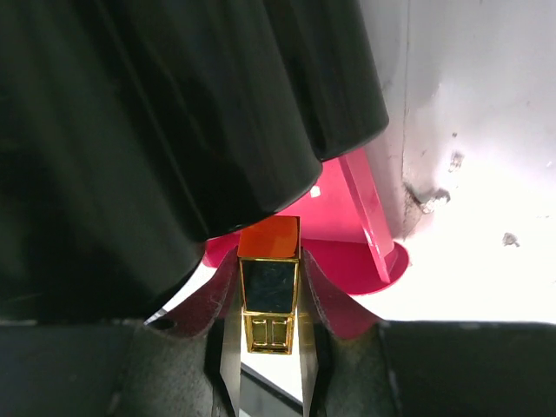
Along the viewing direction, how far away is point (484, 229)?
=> 17.2 cm.
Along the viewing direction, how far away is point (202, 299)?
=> 9.1 cm.
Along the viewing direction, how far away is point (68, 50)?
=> 7.2 cm.
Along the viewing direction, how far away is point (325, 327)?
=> 6.9 cm.
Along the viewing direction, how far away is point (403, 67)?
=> 15.9 cm.
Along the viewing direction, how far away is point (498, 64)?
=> 13.6 cm.
